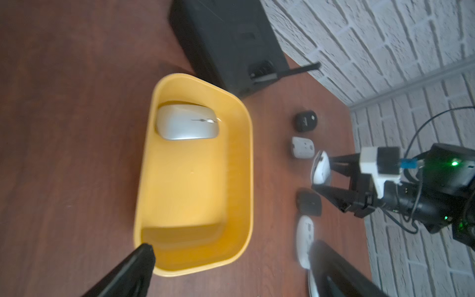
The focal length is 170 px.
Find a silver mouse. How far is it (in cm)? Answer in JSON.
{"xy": [187, 121], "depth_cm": 26.6}
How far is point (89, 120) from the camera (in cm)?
21.9
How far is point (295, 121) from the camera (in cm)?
50.7
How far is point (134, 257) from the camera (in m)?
0.078
